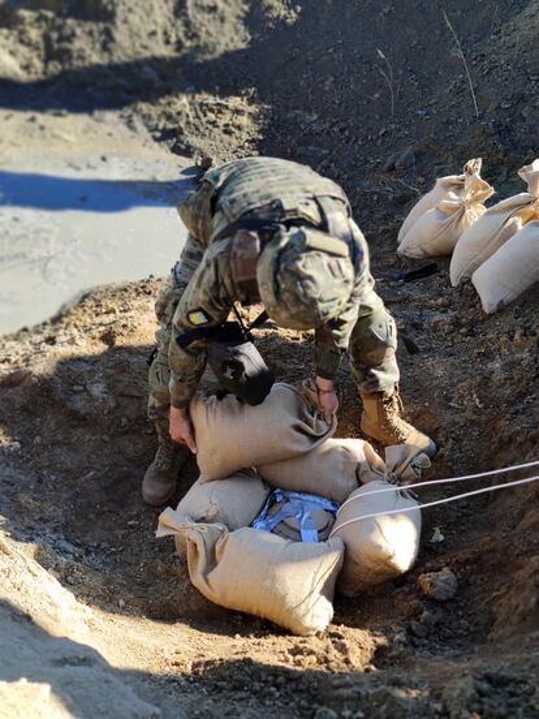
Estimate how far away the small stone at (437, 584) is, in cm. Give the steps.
Opposite edges: (417, 584), (458, 584)
Actual span ~ 13.4 cm
Apparent span = 458 - 417 = 41 px
Focal length ~ 870 px
Distance = focal length * actual span / apparent span = 870 * 13.4 / 41 = 284.3 cm
